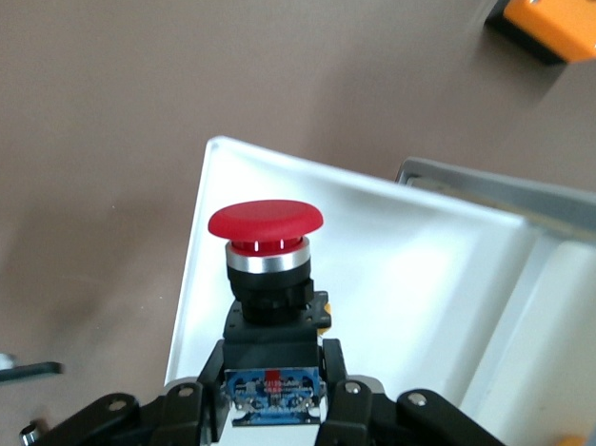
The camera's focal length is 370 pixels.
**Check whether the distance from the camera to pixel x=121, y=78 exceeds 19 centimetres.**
yes

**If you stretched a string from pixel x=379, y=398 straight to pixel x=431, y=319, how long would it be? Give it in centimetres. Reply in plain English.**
Somewhere around 14.7 centimetres.

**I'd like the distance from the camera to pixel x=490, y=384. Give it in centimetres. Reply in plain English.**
About 26.4 centimetres.

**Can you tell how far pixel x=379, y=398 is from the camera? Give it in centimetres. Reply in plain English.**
Maybe 11.7 centimetres.

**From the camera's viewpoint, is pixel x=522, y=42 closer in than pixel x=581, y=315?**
no

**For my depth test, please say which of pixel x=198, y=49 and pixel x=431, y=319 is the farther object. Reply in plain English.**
Pixel x=198, y=49 is more distant.

